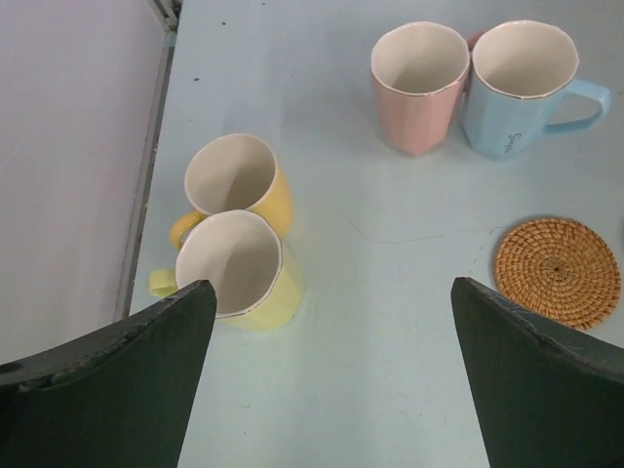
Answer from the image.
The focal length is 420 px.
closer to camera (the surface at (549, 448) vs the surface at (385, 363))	the surface at (549, 448)
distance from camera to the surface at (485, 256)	39 cm
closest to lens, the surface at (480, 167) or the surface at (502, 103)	the surface at (502, 103)
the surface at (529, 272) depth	37 cm
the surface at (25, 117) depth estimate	40 cm
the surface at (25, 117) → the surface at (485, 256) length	44 cm
